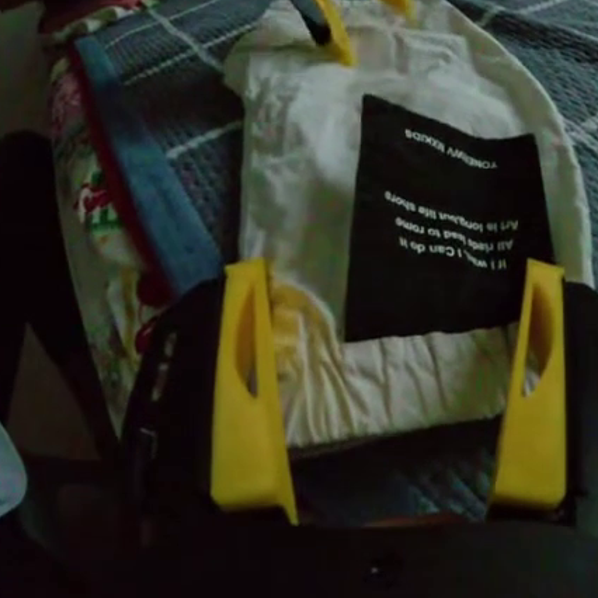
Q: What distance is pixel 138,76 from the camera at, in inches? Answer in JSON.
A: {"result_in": 19}
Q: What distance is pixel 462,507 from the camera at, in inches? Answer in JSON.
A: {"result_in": 7}
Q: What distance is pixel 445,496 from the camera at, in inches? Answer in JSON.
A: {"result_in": 7}
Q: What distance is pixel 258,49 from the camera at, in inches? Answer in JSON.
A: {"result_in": 14}
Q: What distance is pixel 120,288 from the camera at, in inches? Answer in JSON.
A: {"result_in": 12}
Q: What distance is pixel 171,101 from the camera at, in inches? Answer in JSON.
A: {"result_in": 16}
